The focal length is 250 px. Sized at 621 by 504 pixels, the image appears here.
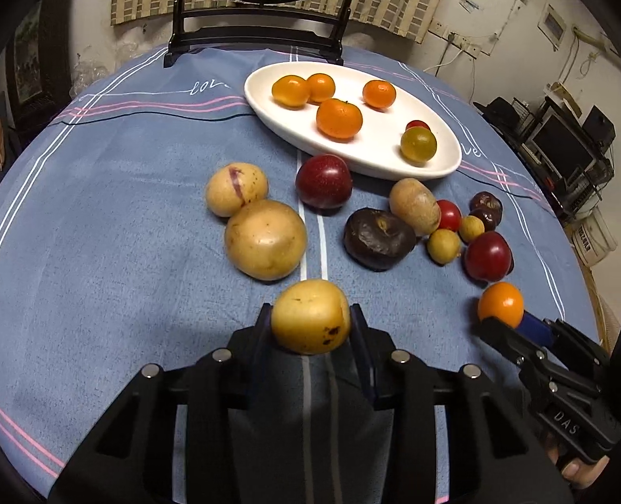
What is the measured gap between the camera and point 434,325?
14.1 centimetres

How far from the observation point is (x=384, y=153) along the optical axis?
222 mm

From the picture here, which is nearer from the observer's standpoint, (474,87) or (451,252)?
(451,252)

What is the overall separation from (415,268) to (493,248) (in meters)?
0.065

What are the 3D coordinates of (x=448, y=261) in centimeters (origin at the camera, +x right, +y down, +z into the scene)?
(10.2, 0.7, 16.0)

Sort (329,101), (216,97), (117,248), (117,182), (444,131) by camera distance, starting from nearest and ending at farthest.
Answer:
(117,248) < (117,182) < (329,101) < (216,97) < (444,131)

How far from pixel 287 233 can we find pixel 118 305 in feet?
0.350

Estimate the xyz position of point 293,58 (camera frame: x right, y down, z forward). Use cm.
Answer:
(-3.4, -39.5, 38.2)

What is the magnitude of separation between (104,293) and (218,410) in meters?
0.112

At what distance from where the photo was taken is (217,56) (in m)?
0.316

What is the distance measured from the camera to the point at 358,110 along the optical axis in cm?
19.8

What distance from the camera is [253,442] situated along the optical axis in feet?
0.284

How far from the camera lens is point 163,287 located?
11.8 cm

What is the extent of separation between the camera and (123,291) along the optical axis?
11.0 cm

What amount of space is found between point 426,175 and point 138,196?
0.222m

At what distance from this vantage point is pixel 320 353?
4.12 inches

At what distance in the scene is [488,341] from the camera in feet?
0.388

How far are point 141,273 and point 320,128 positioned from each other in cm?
19.3

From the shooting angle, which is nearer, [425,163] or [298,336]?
[298,336]

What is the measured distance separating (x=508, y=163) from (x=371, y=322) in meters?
0.444

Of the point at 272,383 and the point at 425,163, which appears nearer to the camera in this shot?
the point at 272,383

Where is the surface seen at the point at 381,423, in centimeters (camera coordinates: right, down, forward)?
(3.7, 9.0, 10.1)

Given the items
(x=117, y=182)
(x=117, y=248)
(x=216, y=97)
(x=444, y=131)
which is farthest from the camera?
(x=444, y=131)
